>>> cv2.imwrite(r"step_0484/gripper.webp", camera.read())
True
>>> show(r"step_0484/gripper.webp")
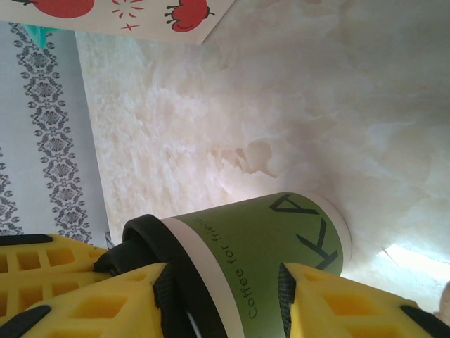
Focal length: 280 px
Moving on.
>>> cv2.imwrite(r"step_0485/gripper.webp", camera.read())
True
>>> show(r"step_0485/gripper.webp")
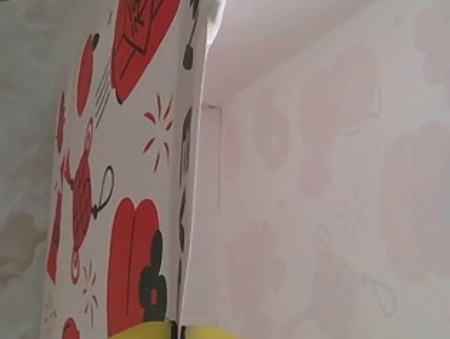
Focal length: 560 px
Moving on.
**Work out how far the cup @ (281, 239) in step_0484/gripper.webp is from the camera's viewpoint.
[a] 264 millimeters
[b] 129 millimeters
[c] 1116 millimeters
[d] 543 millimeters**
[b] 129 millimeters

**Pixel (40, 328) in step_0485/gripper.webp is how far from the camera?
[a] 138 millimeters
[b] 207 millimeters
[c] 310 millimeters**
[c] 310 millimeters

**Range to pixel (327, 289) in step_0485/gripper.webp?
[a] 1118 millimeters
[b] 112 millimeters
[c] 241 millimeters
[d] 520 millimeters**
[c] 241 millimeters

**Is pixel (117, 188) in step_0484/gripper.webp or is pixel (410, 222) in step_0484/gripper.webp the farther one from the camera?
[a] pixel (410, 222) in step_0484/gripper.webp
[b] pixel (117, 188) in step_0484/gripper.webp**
[b] pixel (117, 188) in step_0484/gripper.webp

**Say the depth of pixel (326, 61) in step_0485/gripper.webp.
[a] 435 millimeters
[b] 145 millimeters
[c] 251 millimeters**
[c] 251 millimeters

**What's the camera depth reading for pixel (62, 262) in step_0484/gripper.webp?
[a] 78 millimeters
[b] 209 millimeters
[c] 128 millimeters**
[c] 128 millimeters

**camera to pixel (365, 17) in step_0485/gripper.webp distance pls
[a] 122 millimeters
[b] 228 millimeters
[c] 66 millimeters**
[b] 228 millimeters

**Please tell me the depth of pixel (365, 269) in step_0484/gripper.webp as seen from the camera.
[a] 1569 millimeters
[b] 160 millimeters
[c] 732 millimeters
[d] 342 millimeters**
[b] 160 millimeters

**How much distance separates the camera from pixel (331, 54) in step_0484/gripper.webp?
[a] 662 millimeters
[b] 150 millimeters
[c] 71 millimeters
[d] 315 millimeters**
[b] 150 millimeters

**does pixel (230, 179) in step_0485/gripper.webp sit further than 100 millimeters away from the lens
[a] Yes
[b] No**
[a] Yes

